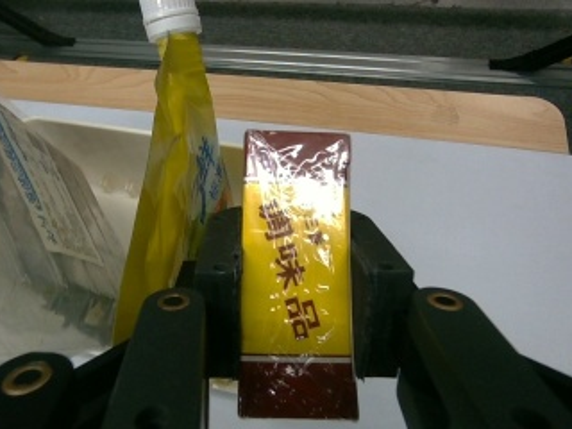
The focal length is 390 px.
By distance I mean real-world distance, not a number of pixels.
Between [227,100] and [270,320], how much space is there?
348 millimetres

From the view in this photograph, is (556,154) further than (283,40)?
No

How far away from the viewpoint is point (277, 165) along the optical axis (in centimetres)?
9.3

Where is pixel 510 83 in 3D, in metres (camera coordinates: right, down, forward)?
(0.612, -0.361, 1.118)

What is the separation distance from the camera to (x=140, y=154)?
10.91 inches

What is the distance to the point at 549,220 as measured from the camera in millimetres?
317

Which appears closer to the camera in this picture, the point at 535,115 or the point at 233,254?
the point at 233,254

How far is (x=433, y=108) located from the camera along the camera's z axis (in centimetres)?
38.7

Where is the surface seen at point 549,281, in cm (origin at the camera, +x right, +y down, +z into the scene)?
(19.0, 4.9, 29.8)

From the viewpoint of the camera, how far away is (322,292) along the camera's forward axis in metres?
0.089

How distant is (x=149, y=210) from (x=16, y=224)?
0.092 m

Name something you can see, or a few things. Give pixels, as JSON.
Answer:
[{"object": "pouch", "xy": [177, 168]}]

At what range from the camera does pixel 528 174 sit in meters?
0.333

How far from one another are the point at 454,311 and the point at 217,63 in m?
1.240

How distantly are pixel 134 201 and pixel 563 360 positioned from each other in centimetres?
34.2

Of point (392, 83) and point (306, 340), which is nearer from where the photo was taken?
point (306, 340)

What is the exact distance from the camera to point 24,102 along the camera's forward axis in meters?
0.385

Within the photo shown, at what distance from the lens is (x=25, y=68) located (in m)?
0.428
